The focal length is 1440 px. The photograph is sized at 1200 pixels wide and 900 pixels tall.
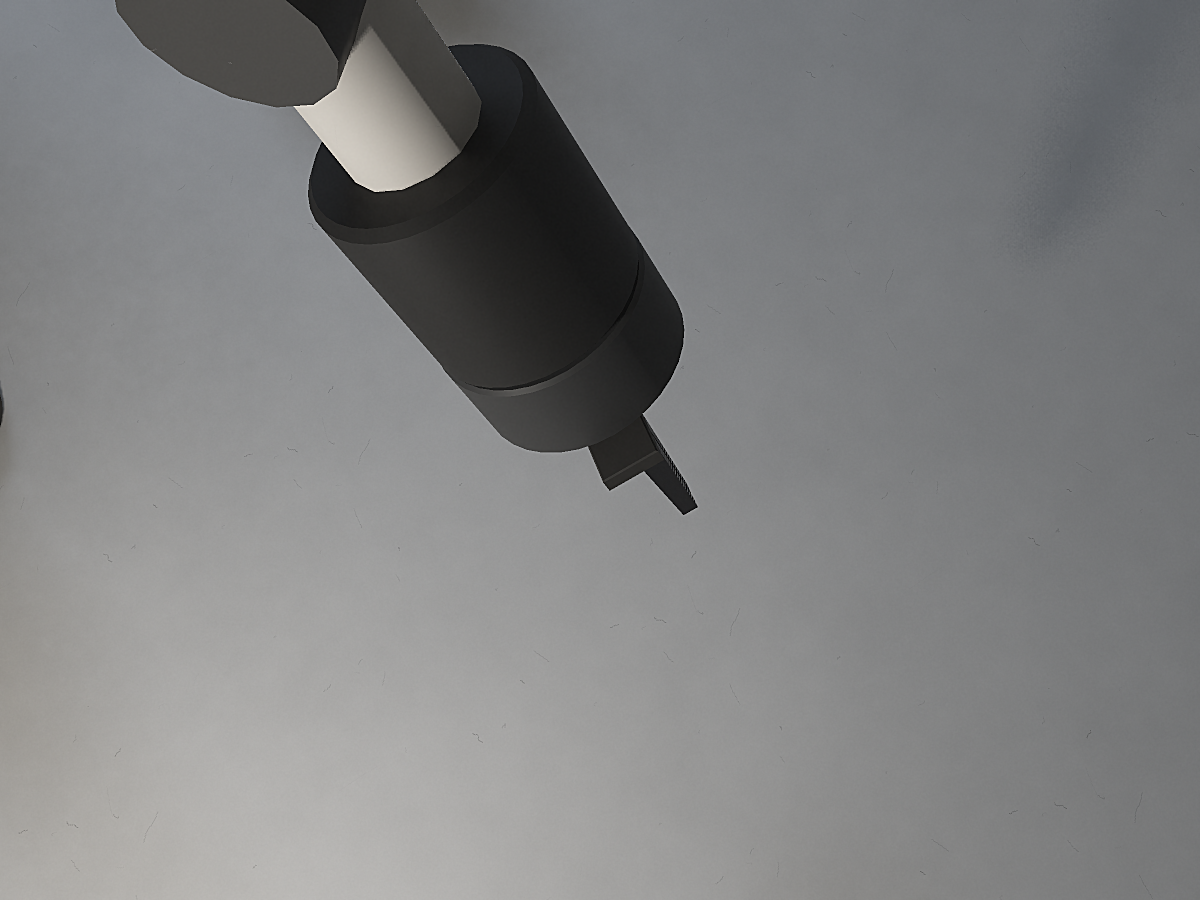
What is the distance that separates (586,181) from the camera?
0.418 m

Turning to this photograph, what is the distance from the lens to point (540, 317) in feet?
1.375

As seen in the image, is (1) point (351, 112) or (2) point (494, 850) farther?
(2) point (494, 850)

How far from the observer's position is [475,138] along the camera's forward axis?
393 millimetres

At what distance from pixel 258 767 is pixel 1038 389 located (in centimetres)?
44.4

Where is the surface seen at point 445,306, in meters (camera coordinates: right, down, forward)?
(-0.044, -0.041, 0.411)

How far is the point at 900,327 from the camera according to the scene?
77.8 centimetres

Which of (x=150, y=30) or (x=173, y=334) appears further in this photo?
(x=173, y=334)

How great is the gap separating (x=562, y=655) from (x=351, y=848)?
13.5 centimetres

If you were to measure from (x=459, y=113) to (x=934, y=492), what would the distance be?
0.429m

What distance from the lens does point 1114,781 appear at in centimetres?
69.5

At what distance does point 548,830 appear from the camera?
0.686 meters

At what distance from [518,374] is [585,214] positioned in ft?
0.174

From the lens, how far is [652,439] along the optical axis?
18.03 inches

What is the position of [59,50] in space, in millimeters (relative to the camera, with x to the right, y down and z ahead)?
(-313, -232, 837)

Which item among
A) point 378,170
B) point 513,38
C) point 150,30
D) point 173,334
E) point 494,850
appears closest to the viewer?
point 150,30

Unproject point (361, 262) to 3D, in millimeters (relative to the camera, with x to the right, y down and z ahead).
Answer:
(-67, -53, 406)

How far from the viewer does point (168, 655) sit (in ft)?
2.343

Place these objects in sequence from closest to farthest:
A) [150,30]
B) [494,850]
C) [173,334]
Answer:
[150,30]
[494,850]
[173,334]

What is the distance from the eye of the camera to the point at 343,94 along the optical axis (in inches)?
14.48

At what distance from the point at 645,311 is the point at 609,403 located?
3.1 centimetres

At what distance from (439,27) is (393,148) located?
1.613ft

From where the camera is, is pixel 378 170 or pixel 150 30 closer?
pixel 150 30
